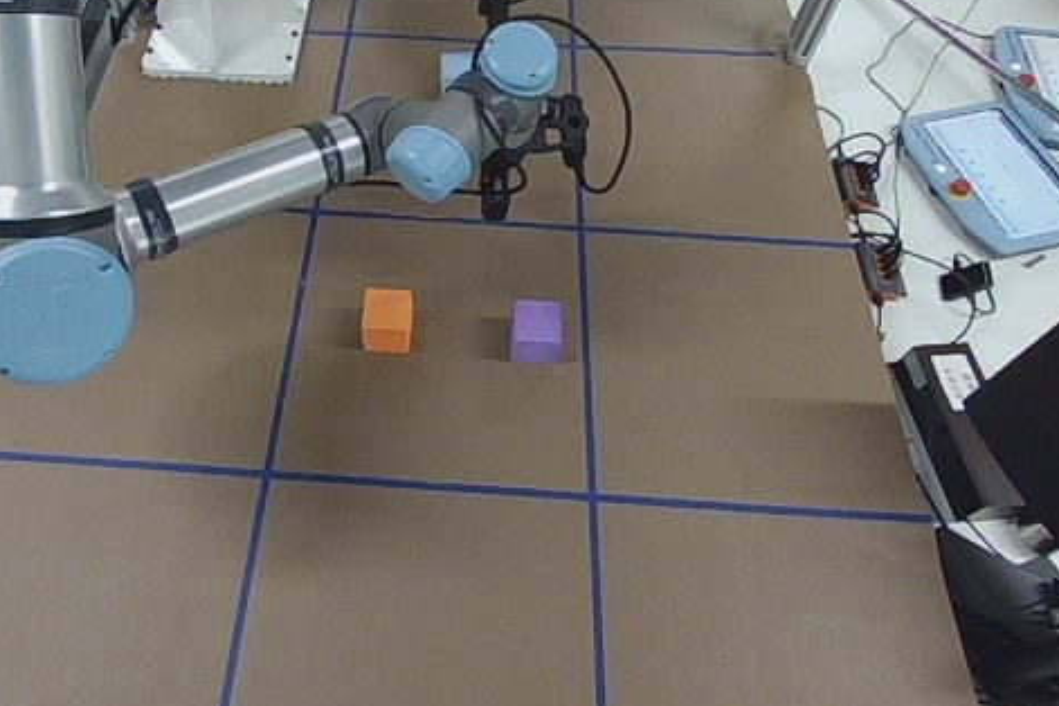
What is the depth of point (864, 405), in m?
1.07
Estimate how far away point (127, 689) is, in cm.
88.6
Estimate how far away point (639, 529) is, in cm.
98.1
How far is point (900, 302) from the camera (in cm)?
127.4
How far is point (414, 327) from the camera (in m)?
1.13
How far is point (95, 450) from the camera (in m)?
1.03
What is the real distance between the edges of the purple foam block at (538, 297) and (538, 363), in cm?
8.6
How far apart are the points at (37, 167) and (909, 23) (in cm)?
167.0
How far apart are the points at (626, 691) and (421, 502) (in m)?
0.30
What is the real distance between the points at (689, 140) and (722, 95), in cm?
12.7
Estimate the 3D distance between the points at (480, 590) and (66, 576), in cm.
47.4
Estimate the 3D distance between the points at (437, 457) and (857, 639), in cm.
50.4
